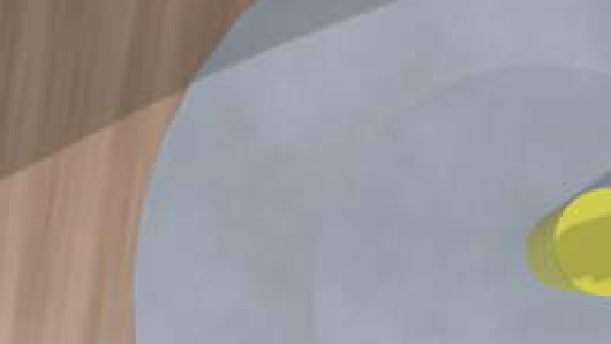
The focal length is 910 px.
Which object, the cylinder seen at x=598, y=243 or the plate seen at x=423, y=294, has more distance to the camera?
It would be the plate.

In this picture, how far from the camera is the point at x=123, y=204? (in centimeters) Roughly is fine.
28 centimeters or so.

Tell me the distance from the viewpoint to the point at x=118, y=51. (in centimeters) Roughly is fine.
That's 29 centimeters.

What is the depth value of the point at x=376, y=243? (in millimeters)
Approximately 263 millimeters.

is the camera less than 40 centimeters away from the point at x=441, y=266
yes

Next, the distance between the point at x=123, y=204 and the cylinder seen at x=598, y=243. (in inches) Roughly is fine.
Close to 6 inches.

